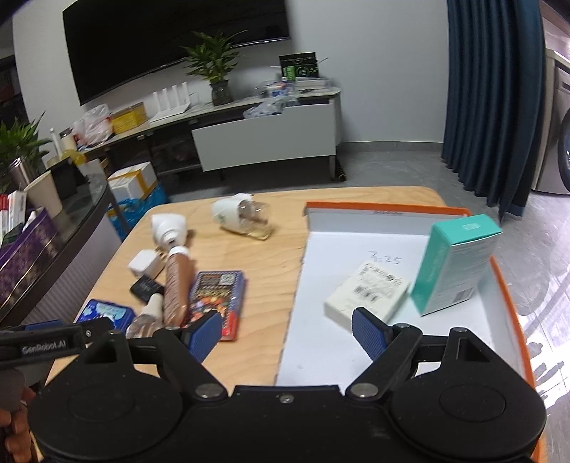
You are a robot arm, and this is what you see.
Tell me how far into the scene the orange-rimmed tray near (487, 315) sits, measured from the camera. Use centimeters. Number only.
23.0
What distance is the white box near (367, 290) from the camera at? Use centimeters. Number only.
26.0
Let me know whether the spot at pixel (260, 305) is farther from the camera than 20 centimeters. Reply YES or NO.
YES
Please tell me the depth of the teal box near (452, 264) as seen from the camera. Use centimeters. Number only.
20.3
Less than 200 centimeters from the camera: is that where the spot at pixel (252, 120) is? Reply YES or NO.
YES
